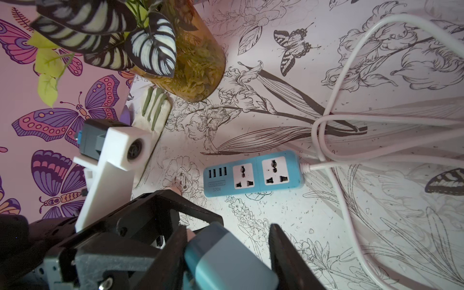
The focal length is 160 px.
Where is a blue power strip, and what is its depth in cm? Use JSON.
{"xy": [268, 172], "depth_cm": 23.2}
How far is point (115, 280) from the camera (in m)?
0.113
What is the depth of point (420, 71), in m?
0.197
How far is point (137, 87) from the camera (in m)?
0.544
